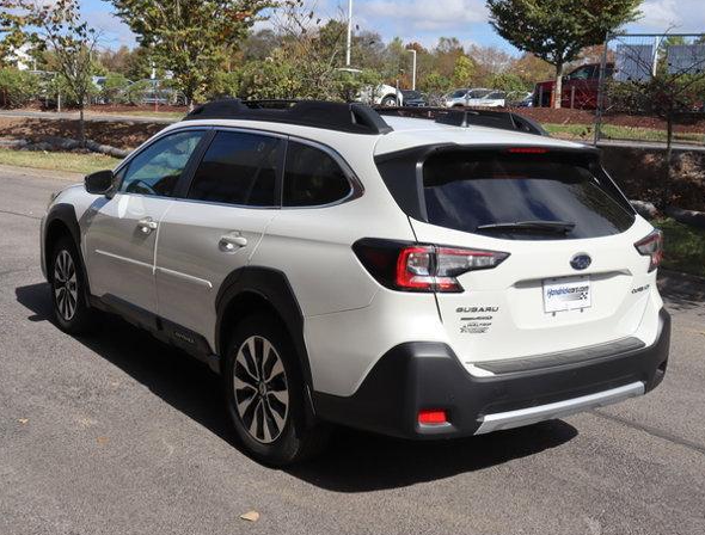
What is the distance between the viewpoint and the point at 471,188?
3986 millimetres

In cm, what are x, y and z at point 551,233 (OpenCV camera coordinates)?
(93, -16, 403)

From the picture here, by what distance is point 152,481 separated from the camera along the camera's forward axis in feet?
13.7

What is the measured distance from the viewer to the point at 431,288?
145 inches

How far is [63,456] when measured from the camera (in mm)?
4443

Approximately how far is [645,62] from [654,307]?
9999 mm

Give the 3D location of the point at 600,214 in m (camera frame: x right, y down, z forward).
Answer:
(1.25, -0.27, 4.37)

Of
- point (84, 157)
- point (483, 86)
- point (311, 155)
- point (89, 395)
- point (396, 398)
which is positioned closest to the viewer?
point (396, 398)

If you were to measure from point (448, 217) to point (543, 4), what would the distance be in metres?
36.3

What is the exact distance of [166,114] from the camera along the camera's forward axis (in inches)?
1532

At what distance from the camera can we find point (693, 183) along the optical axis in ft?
44.4

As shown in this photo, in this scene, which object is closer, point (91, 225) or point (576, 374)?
point (576, 374)

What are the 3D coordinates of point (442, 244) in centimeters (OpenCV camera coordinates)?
(39, -10, 371)

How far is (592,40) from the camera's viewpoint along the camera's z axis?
123 ft

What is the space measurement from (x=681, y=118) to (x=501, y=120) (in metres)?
9.88

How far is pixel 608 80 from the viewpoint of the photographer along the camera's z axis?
14584 mm

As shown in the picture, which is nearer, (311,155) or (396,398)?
(396,398)

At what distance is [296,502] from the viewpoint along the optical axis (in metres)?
4.01

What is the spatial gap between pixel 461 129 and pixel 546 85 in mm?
33090

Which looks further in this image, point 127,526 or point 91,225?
point 91,225

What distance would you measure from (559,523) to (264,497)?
135 cm

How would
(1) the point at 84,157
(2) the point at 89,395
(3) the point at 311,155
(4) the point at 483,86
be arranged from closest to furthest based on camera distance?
(3) the point at 311,155 → (2) the point at 89,395 → (1) the point at 84,157 → (4) the point at 483,86

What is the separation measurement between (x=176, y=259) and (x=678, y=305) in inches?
217
